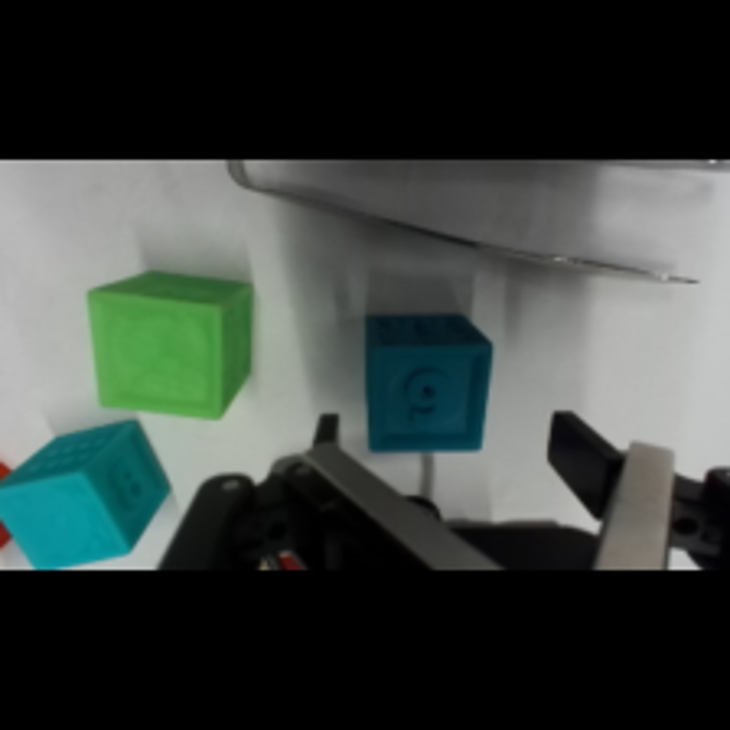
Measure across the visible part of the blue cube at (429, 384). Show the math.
Real size ≈ 5.3 cm
Opposite edges: (369, 384), (487, 384)
Apparent size = 487 - 369 = 118 px
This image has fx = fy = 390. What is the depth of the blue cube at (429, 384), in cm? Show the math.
Depth = focal length × real size / apparent size = 390 × 5.3 / 118 = 17.5 cm
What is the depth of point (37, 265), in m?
0.205
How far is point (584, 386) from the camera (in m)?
0.233
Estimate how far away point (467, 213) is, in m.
0.199
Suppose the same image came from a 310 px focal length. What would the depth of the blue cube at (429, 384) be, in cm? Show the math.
Depth = focal length × real size / apparent size = 310 × 5.3 / 118 = 13.9 cm
